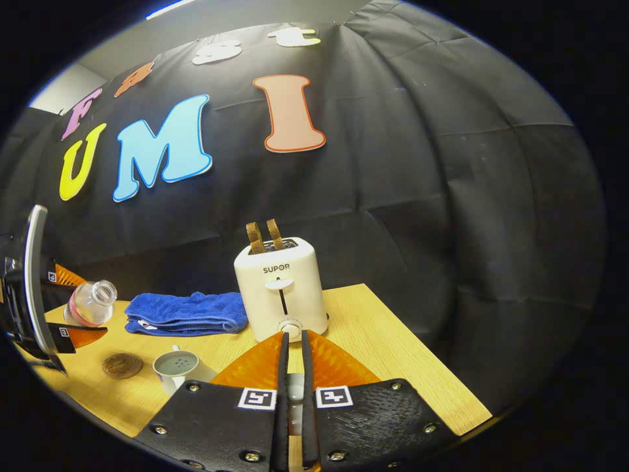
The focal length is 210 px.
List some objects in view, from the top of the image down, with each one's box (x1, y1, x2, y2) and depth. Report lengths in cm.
1. blue letter M: [113, 94, 212, 202]; 45.0 cm
2. white toaster: [234, 237, 328, 342]; 28.2 cm
3. blue towel: [125, 292, 247, 336]; 37.7 cm
4. white cup: [152, 345, 217, 396]; 17.2 cm

